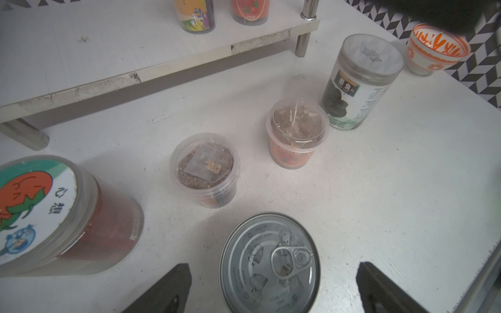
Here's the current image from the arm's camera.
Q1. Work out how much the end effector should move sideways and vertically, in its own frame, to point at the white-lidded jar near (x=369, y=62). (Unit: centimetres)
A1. It's 13.3 cm right and 10.0 cm up.

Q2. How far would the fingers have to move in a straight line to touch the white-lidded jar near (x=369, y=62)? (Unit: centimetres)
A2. I'd put it at 25.7 cm.

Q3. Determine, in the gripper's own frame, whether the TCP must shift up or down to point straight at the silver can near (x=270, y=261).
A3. You'd move down.

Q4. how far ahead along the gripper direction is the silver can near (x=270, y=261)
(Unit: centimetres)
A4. About 2.6 cm, forward only.

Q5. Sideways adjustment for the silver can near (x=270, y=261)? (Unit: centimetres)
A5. From here, 0.3 cm right.

